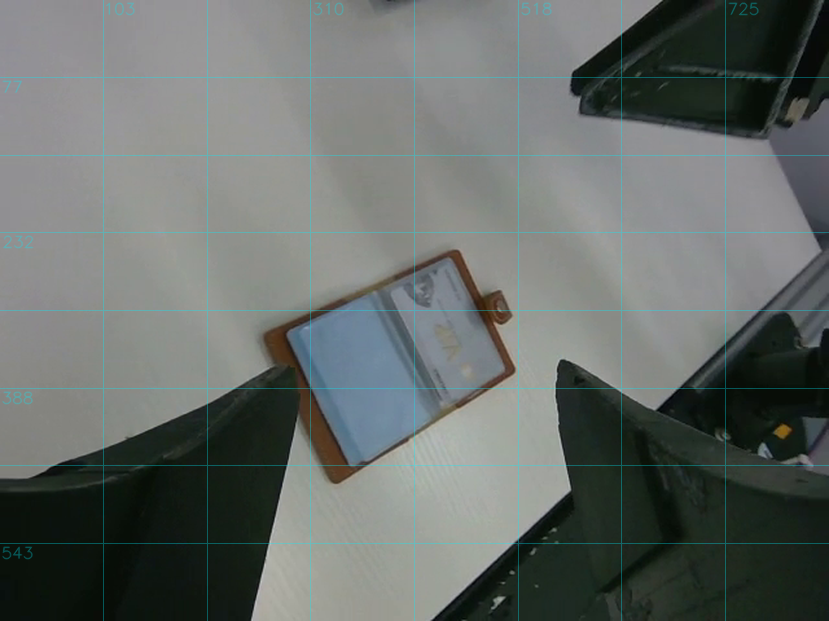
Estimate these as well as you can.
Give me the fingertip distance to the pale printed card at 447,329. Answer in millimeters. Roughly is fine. roughly 210 mm
